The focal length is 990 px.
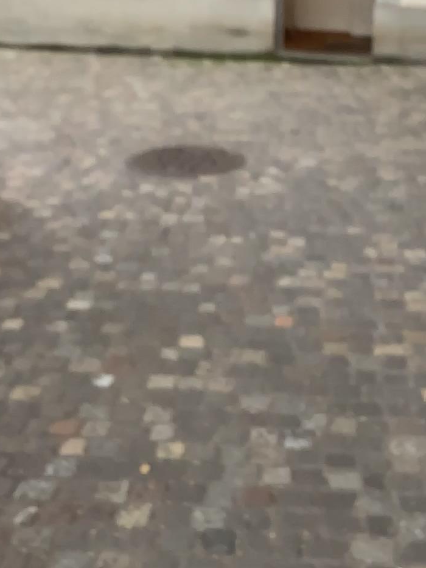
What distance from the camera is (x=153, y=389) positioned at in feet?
10.7

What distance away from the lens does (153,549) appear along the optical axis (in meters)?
2.49

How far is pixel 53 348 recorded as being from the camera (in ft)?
11.7

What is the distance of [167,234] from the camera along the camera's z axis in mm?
4715

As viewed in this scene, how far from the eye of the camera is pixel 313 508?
2606 millimetres

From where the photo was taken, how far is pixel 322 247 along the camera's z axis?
4.46 meters

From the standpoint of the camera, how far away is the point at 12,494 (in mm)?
2737

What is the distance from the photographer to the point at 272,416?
3.07 m
